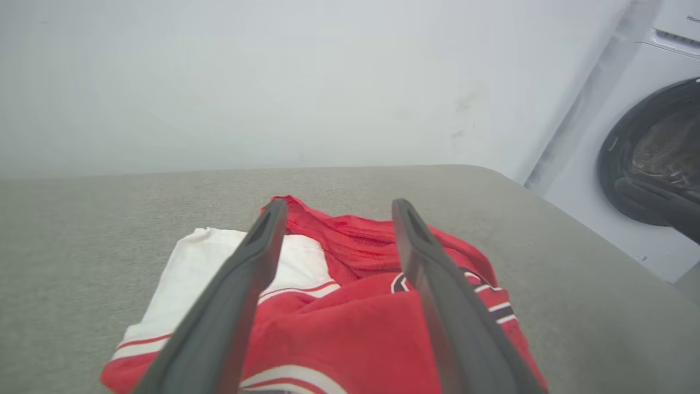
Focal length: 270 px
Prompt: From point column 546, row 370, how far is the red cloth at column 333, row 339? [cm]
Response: 21

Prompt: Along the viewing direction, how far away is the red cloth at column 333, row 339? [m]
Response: 0.16

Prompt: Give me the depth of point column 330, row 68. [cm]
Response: 55

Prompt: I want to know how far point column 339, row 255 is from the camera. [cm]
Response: 26

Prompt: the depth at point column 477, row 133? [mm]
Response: 821

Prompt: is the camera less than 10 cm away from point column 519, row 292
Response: no

